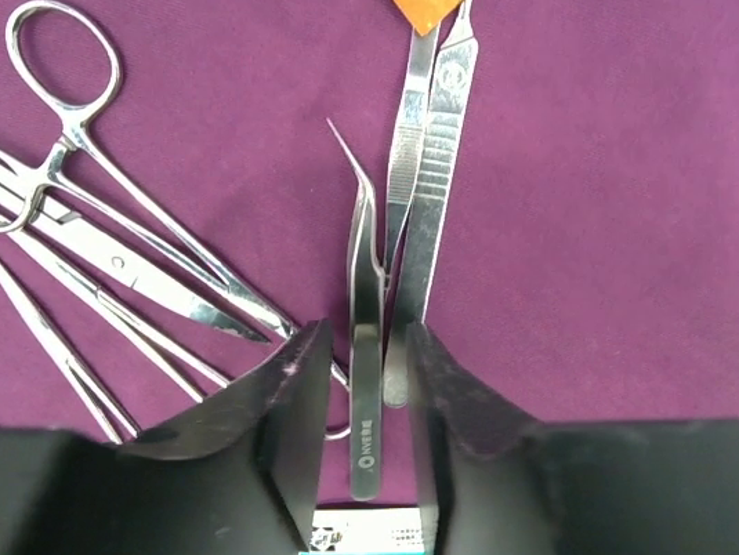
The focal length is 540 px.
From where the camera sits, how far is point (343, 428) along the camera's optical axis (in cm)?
16.9

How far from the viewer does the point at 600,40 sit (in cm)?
12.3

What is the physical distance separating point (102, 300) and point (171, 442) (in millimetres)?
104

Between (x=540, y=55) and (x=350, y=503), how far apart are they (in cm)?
14.5

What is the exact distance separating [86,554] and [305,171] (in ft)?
0.369

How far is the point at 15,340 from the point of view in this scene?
16.9 centimetres

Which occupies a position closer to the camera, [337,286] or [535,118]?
[535,118]

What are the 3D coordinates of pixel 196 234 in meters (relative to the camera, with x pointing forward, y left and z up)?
(0.150, 0.047, 0.012)

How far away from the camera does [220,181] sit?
0.144m

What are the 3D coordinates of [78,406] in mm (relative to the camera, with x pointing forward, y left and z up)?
(176, 93, -41)

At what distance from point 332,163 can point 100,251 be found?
0.070 meters

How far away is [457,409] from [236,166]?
0.295ft

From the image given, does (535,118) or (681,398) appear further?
(681,398)

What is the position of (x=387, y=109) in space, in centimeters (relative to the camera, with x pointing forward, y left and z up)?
(13.3, -0.4, 4.1)

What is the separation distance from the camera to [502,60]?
12.6 cm

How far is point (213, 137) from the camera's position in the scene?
0.459ft

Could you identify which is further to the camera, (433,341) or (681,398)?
(681,398)

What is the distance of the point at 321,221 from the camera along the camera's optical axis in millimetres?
145

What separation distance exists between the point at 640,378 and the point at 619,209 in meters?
0.051

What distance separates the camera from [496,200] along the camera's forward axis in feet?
0.455

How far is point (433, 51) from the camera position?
0.414ft
